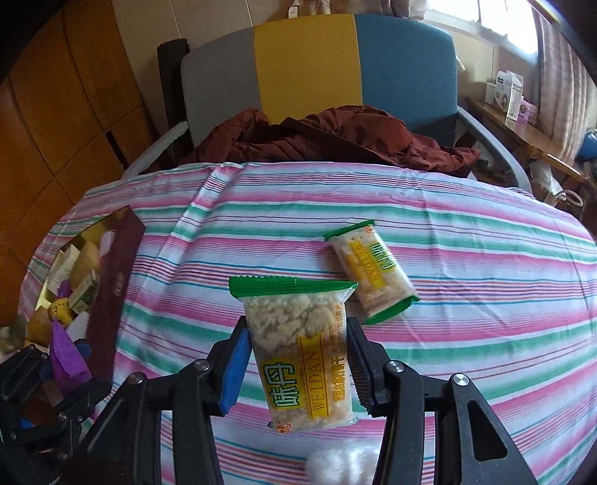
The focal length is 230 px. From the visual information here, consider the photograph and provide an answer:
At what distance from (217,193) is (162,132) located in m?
1.305

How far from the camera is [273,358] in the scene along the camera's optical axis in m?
0.106

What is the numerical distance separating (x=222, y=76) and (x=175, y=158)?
1.605ft

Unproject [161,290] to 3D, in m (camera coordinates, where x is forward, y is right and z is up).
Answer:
(0.256, -0.173, -0.038)

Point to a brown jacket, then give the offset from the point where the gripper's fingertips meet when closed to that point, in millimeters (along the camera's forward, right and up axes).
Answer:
[328, 137], offset (273, 61, 278)

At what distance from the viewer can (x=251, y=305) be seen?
0.105m

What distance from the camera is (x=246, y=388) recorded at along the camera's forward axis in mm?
173

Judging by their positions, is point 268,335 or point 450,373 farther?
point 450,373

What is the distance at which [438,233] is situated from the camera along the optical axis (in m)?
0.243

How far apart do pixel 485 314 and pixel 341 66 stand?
82.5cm

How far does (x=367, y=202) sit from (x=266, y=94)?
71.2 cm

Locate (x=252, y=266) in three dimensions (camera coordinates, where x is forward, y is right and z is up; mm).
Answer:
(249, -48, -6)

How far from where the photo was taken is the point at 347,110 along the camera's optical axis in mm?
418

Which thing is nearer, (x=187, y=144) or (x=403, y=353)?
(x=403, y=353)

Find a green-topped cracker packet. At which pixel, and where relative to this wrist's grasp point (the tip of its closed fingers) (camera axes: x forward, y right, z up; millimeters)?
(302, 354), offset (-23, 2, -9)

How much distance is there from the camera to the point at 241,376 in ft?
0.293

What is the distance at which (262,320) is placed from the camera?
0.104m

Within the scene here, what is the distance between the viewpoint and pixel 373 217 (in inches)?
10.59

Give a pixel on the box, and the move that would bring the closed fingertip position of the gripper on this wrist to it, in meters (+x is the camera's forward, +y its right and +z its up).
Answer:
(111, 269), offset (0.100, -0.244, 0.026)

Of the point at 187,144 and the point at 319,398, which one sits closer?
the point at 319,398
